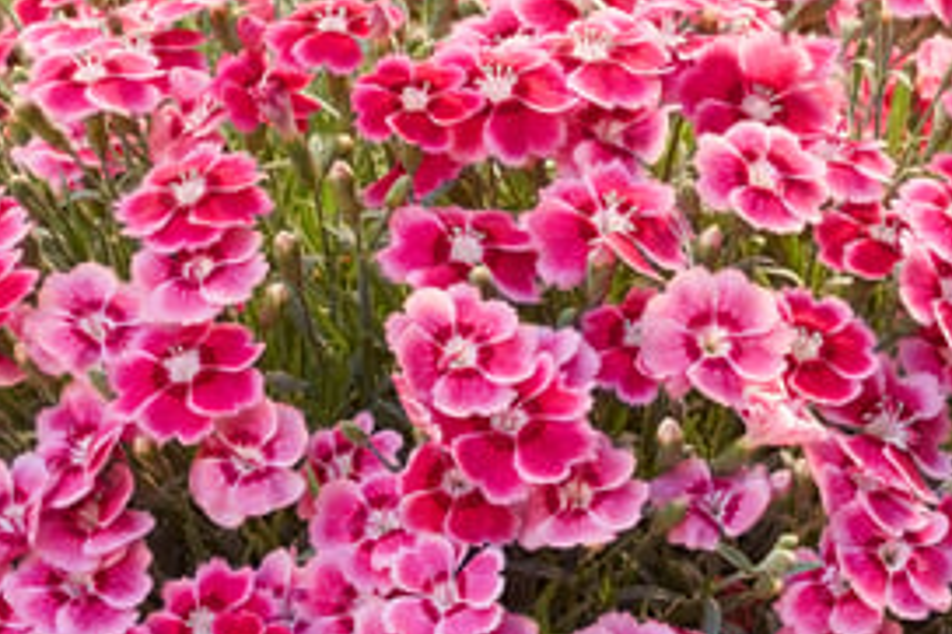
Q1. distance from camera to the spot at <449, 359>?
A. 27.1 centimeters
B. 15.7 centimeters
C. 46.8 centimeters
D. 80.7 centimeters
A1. D. 80.7 centimeters

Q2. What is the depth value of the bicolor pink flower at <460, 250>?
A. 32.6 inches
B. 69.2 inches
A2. A. 32.6 inches

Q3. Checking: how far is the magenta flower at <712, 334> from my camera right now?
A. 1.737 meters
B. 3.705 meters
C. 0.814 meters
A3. C. 0.814 meters

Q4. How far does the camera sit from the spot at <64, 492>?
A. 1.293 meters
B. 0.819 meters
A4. B. 0.819 meters

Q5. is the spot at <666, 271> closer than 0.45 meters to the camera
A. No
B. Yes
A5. A. No

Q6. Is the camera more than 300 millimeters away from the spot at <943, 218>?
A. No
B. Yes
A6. B. Yes

